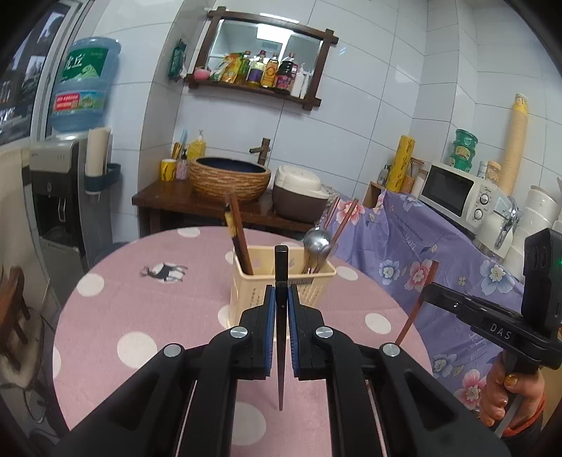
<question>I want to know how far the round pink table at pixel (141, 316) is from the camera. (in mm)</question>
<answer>301mm.</answer>
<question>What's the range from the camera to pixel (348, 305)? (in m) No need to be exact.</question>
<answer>0.48m, roughly.</answer>
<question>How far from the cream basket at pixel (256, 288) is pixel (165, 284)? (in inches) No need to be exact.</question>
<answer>About 10in, straight-line.</answer>
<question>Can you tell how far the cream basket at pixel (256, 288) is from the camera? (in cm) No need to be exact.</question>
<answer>It's about 26cm away.</answer>
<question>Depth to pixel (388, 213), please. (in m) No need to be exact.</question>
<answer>Estimated at 1.12m.</answer>
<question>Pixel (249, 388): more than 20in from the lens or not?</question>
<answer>no</answer>
